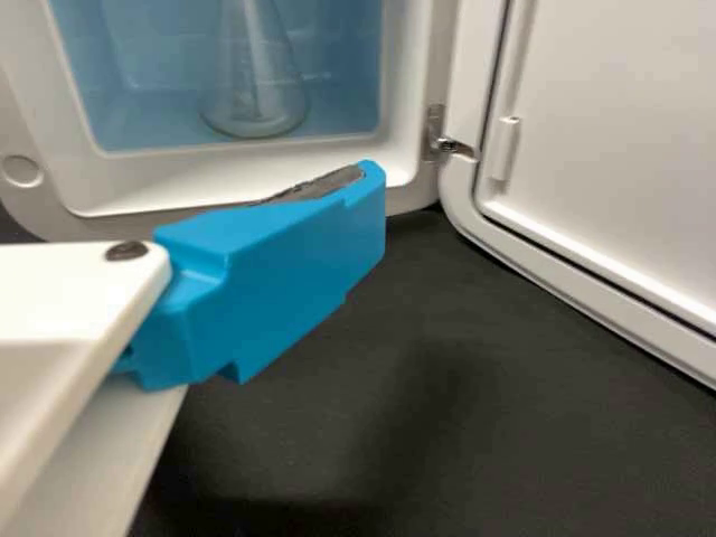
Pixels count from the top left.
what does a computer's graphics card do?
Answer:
it handles the work of drawing images and video for the screen.
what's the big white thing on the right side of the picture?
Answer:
an open door
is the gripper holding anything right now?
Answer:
no, it doesn't seem to be holding anything.
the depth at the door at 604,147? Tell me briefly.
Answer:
Looks like 222 millimeters.
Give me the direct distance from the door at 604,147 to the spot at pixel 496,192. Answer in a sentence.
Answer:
My estimate is 65 millimeters.
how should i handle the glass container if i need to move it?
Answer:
grip it gently but securely and keep it upright, since glass can break easily.
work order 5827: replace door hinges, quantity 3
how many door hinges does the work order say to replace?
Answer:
3 hinges
